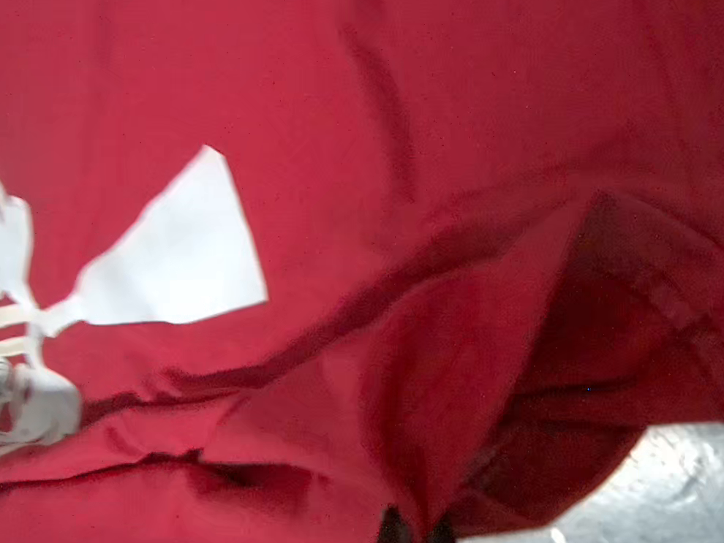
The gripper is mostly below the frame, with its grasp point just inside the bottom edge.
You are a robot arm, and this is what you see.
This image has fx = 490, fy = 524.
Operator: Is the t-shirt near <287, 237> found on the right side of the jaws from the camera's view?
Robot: No
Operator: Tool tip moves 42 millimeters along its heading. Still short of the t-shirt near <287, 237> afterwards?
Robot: Yes
